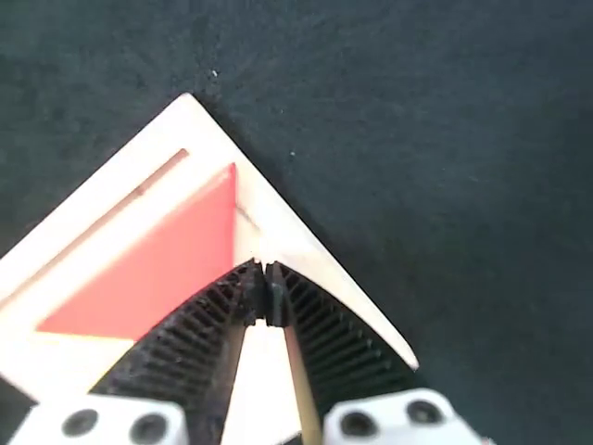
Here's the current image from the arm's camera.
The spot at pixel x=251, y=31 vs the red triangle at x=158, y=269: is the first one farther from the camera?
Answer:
no
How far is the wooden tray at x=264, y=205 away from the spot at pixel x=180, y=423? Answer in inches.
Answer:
2.9 inches
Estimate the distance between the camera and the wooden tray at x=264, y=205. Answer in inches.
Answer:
5.3 inches
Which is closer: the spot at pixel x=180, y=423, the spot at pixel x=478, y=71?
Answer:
the spot at pixel x=180, y=423
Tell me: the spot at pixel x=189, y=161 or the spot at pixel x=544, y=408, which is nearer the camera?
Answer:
the spot at pixel x=189, y=161
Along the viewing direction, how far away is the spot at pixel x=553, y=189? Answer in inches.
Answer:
5.5 inches
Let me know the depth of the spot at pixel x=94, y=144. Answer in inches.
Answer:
5.0 inches
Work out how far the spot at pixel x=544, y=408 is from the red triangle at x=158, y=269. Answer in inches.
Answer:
6.6 inches
